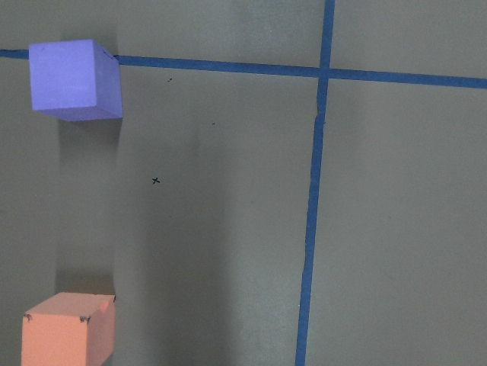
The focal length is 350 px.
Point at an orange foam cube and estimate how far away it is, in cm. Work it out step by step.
Position in the image: (68, 331)
Opposite edges: (22, 329), (114, 329)
Size in the image = 114 - 22 = 92 px
Physical size ≈ 8.5 cm
Distance = focal length * physical size / size in the image = 350 * 8.5 / 92 = 32.3 cm
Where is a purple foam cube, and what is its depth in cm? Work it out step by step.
Position in the image: (74, 74)
Opposite edges: (30, 84), (119, 77)
Size in the image = sqrt((119 - 30)^2 + (84 - 77)^2) = 89 px
Physical size ≈ 8.0 cm
Distance = focal length * physical size / size in the image = 350 * 8.0 / 89 = 31.5 cm
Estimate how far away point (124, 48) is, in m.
0.371
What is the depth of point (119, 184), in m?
0.371
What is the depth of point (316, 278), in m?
0.365
